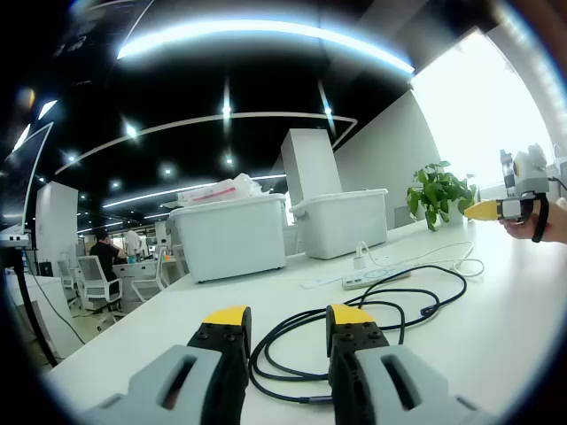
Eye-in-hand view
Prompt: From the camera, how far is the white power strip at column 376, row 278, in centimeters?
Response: Maybe 33.1 cm.

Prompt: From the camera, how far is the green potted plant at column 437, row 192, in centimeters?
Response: Maybe 65.6 cm.

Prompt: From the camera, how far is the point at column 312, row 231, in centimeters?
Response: Maybe 74.6 cm.

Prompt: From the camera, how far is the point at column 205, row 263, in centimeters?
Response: Maybe 60.7 cm.

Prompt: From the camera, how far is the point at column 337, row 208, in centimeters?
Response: Maybe 69.6 cm.

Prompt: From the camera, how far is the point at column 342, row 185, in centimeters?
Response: Maybe 449.9 cm.

